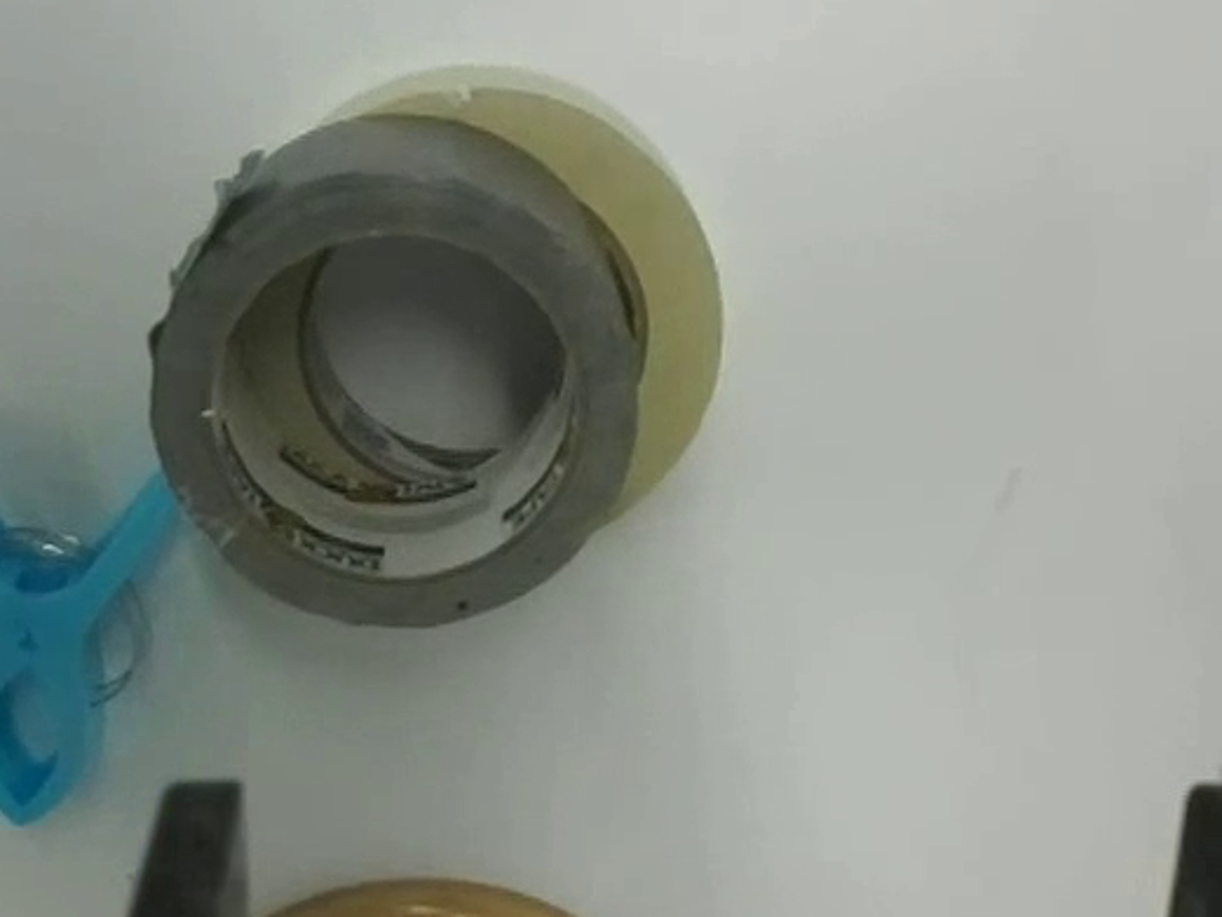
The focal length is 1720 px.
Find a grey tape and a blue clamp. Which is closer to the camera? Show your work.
Grey tape: pixel (388, 535), depth ≈ 39.0 cm
Blue clamp: pixel (43, 599), depth ≈ 44.1 cm
Comparison: 39.0 < 44.1
Answer: grey tape
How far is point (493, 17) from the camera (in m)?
0.384
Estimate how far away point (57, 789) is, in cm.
47.8
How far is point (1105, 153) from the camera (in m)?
0.393
